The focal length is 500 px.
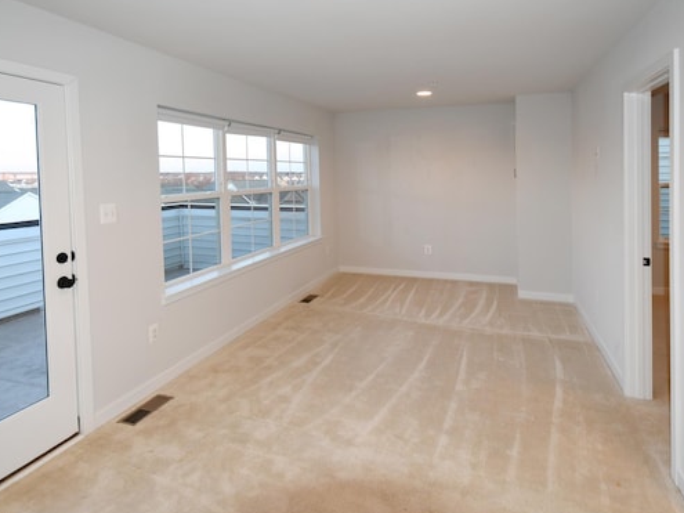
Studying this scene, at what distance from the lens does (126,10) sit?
2.60 meters

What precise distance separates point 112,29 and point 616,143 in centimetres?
325

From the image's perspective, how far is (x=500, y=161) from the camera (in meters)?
6.31

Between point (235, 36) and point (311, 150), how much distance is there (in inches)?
135

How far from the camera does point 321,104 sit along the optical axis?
607cm

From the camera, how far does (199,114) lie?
3.96 meters

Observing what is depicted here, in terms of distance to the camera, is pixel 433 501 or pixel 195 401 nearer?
pixel 433 501

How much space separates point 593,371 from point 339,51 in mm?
2941

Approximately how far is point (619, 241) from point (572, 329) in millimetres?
1554

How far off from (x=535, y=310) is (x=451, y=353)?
5.57ft

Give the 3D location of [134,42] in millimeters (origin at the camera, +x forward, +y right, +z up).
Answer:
(3181, -1312, 1358)

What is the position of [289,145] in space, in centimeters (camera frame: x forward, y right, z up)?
(600, -63, 133)

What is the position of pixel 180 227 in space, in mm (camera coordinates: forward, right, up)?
(4047, -1301, 235)

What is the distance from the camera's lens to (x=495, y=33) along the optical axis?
3088mm

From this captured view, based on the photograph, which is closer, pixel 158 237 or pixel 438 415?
pixel 438 415

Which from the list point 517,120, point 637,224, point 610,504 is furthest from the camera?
point 517,120

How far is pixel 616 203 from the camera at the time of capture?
3316 mm

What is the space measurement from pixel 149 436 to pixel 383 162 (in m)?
4.94

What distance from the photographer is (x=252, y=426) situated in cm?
291

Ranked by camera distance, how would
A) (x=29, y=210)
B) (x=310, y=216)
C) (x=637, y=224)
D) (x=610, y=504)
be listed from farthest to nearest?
(x=310, y=216)
(x=637, y=224)
(x=29, y=210)
(x=610, y=504)

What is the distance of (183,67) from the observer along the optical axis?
3.69 m

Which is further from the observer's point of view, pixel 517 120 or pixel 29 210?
pixel 517 120

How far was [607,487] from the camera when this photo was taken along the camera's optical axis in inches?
89.0
